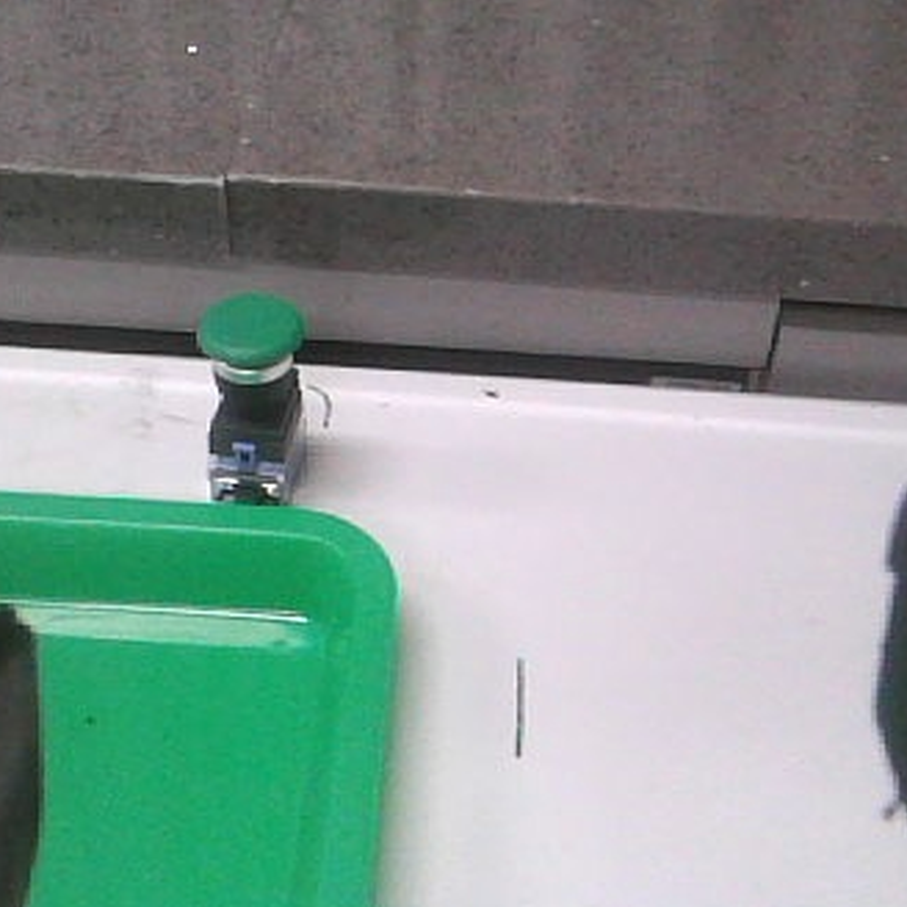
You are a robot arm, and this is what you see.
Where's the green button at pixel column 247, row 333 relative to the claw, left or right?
It's left for the green button at pixel column 247, row 333.

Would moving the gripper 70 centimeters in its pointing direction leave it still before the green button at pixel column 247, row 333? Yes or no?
no

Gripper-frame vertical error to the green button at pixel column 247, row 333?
Go 11.7 centimeters down.

